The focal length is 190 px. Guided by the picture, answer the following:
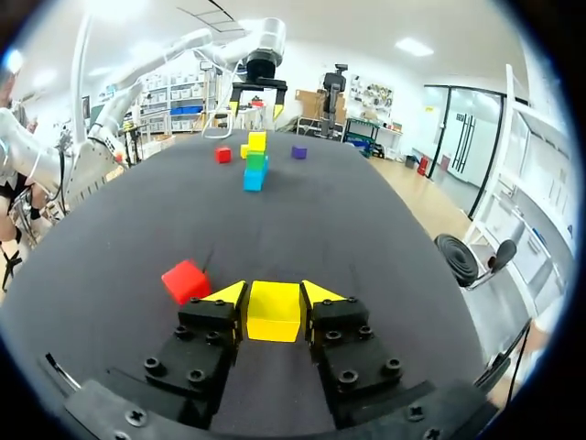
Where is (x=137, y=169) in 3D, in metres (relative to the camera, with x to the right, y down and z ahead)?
(-0.359, -0.111, 0.382)

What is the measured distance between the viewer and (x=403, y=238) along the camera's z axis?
0.853ft

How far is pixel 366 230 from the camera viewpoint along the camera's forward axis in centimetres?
27.0

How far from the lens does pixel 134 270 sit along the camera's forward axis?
0.159 metres

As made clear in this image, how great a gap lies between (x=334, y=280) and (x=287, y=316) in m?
0.113

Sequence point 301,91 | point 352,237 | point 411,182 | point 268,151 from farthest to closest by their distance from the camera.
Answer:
point 301,91
point 411,182
point 268,151
point 352,237

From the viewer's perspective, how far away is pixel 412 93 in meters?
3.317

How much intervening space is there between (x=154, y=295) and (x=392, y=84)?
210.21 inches

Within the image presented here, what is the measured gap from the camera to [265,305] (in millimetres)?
95

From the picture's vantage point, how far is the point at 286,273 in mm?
192

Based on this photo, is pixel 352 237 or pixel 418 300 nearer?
pixel 418 300

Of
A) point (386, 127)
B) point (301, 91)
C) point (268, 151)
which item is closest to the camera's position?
point (268, 151)

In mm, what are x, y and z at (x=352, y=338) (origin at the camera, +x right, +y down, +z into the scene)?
(28, 49, 60)

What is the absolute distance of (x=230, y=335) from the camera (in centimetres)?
6.3

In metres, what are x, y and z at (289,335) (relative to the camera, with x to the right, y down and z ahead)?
(0.005, 0.069, 0.093)

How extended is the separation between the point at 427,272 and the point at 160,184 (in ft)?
1.546

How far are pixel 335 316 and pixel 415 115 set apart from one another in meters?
5.521

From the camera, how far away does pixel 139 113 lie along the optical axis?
1115mm

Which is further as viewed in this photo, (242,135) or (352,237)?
(242,135)

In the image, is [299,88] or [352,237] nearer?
[352,237]

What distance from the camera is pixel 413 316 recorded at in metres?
0.146

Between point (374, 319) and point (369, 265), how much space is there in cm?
7.5

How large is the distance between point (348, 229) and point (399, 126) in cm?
504.5
